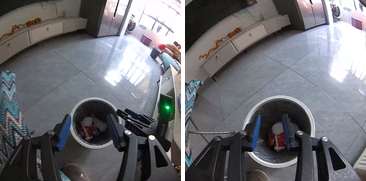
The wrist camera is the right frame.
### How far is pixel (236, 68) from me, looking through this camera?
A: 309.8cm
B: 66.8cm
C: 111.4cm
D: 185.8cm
C

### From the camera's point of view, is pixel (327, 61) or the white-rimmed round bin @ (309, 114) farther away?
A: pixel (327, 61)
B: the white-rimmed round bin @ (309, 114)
A

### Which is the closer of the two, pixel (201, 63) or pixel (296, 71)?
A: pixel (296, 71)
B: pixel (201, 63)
A

